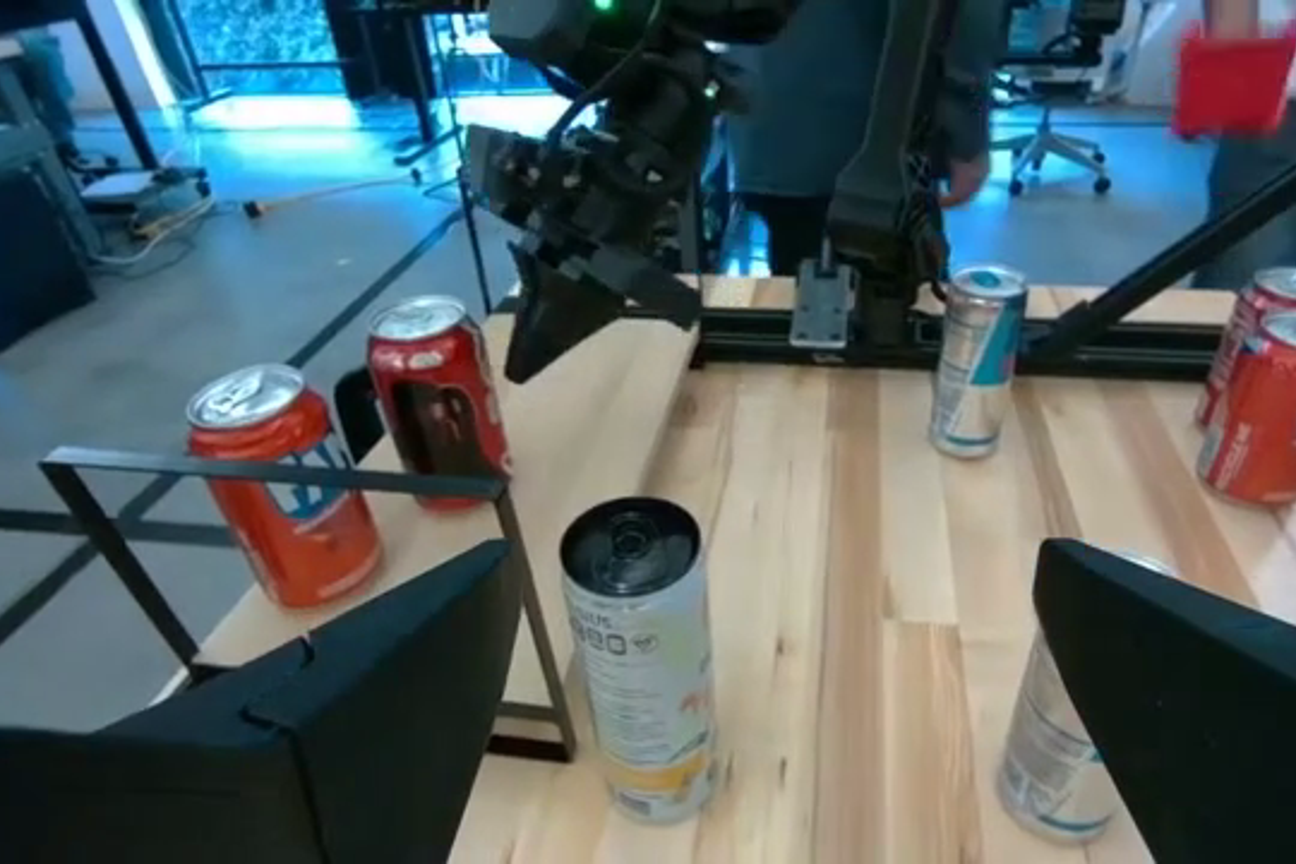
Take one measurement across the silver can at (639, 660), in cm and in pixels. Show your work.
True size: about 5.3 cm
Opposite edges: (581, 669), (712, 651)
Size in the image = sqrt((712 - 581)^2 + (669 - 651)^2) = 132 px
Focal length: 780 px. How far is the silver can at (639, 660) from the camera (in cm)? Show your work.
Distance = focal length * true size / size in the image = 780 * 5.3 / 132 = 31.3 cm
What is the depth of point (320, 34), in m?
4.505
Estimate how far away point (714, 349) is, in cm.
74.0
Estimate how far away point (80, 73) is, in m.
3.611
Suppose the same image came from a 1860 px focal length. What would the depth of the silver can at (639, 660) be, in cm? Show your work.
Distance = focal length * true size / size in the image = 1860 * 5.3 / 132 = 74.7 cm
